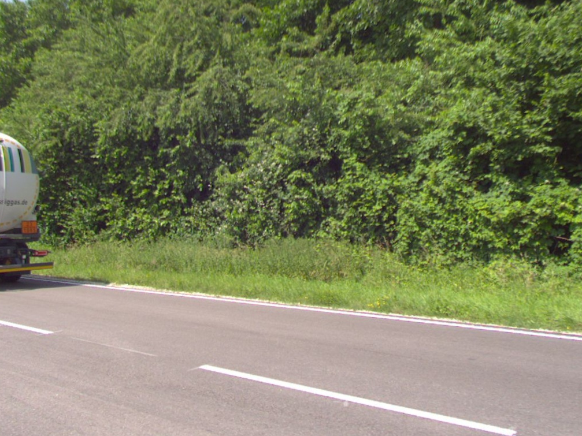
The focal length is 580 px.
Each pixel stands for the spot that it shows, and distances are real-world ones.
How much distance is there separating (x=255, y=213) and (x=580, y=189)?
8.58 meters

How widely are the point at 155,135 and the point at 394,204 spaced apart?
32.1ft

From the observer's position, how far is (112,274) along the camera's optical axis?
54.7ft

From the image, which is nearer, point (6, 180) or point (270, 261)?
point (6, 180)

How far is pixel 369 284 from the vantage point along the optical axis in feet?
40.8

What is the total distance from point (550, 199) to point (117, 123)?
13916 millimetres

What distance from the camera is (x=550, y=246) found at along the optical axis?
41.8 feet

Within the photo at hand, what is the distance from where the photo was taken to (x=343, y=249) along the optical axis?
13462 millimetres

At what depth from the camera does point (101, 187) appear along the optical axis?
22.6 meters

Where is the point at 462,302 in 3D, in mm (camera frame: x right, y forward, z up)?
(2855, 10034, -1392)

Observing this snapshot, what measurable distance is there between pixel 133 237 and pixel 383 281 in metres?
11.6

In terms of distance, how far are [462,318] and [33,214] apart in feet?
28.3

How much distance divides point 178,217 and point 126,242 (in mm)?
2553

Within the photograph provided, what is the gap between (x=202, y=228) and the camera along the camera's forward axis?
61.9ft

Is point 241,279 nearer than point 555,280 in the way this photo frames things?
No

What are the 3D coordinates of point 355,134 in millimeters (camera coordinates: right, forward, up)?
(1639, 15305, 2114)

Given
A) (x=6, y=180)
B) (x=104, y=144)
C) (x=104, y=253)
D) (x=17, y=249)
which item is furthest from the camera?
(x=104, y=144)

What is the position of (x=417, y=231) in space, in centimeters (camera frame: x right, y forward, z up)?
(298, 1412, -32)

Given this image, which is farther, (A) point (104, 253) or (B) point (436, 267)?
(A) point (104, 253)

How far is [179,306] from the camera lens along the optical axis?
10.3 metres

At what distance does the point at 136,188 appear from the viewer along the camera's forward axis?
20730mm

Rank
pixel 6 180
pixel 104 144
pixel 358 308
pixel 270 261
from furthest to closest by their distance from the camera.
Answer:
pixel 104 144, pixel 270 261, pixel 6 180, pixel 358 308

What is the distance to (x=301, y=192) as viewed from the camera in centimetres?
1621
